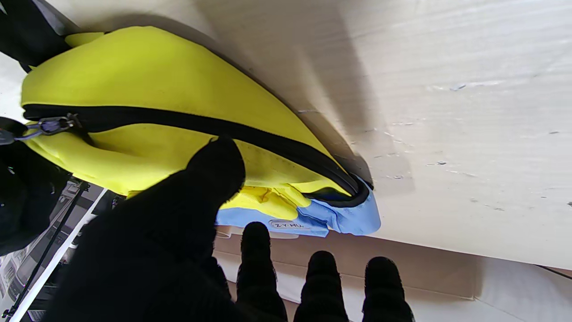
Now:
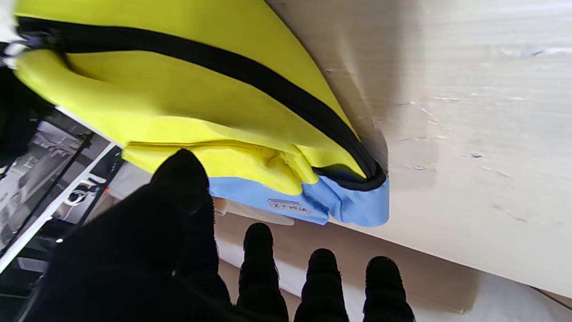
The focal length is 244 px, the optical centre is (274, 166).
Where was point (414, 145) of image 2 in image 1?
[388, 159]
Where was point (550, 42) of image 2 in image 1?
[469, 79]
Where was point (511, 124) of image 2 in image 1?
[461, 137]
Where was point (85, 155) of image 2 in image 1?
[85, 198]
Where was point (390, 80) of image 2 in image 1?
[353, 114]
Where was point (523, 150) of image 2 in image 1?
[478, 155]
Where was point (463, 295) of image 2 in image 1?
[470, 282]
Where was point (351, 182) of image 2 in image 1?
[340, 201]
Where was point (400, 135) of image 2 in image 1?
[374, 153]
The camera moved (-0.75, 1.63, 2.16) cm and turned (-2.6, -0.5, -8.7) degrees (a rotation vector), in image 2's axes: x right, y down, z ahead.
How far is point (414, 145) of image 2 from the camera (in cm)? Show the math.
In image 1: (388, 159)
Lens distortion: small
With the camera's turn undone = (388, 159) rotated by (2.6, 0.5, 8.7) degrees = (391, 165)
Shift in x = 391 − 414 = -23 px
Pixels from centre = 391 − 274 = 117 px
Depth = (focal length × move right − pixels from centre × move ahead) ÷ shift = (244 × (-0.75) − 117 × 2.16) ÷ (-23) = (-183 − 252.72) ÷ (-23) = -435.72 ÷ (-23) = 18.9 cm
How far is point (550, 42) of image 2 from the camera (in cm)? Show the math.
In image 1: (469, 79)
Lens distortion: too large to triangulate
Estimated depth ≈ 9.4 cm
